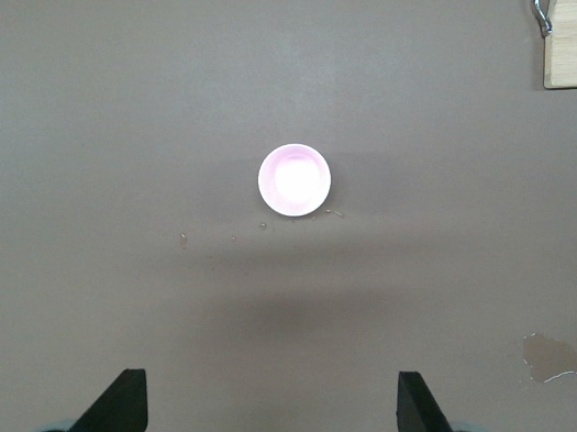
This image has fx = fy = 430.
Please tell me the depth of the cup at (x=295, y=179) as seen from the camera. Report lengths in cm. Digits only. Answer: 52.5
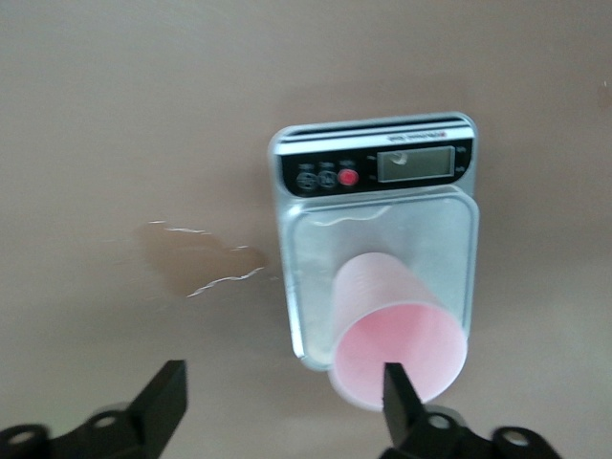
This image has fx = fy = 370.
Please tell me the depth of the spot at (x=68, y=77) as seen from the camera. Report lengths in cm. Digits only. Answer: 24.9
